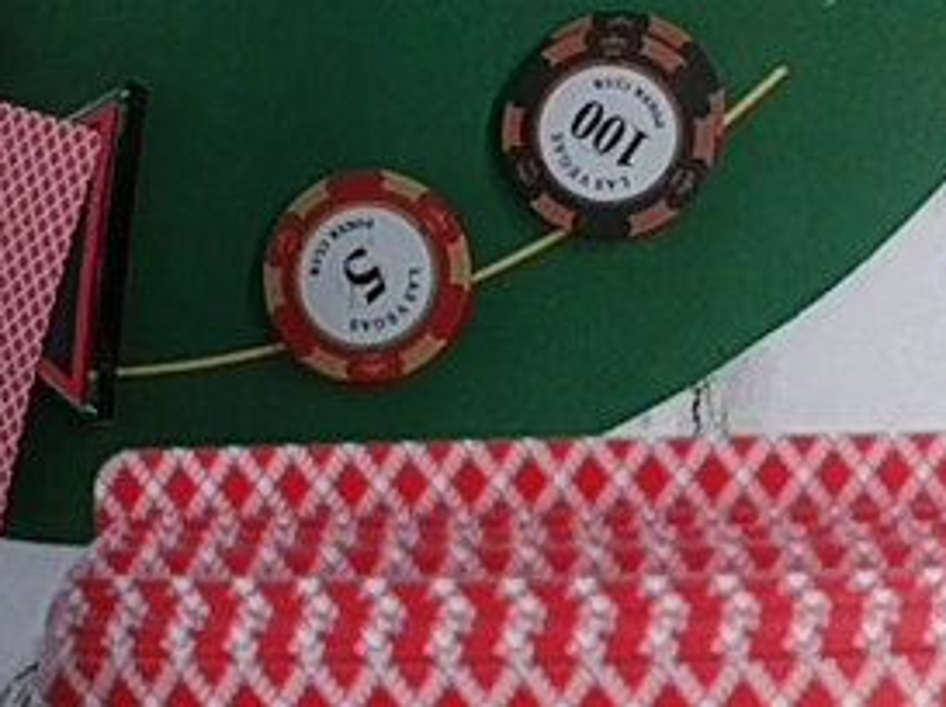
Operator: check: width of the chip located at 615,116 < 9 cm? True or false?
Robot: True
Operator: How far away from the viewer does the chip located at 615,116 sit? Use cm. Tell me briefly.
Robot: The chip located at 615,116 has a depth from the camera of 21.4 cm.
